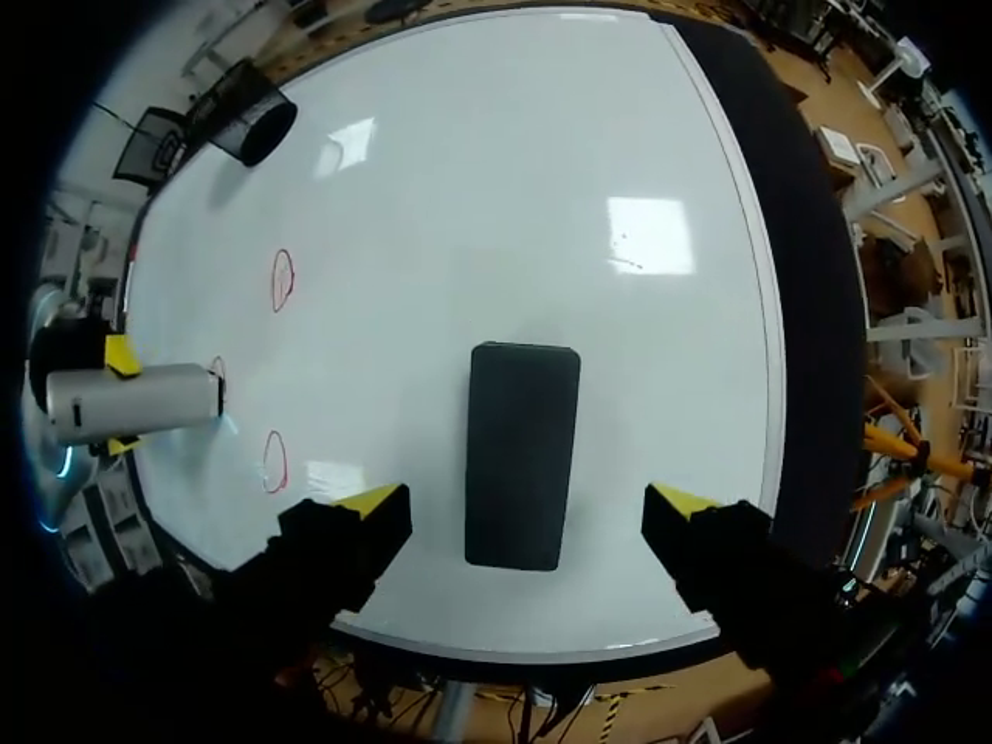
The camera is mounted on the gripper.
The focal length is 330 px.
Give me the width of the eraser, please. Round it. Somewhere near 0.04m.
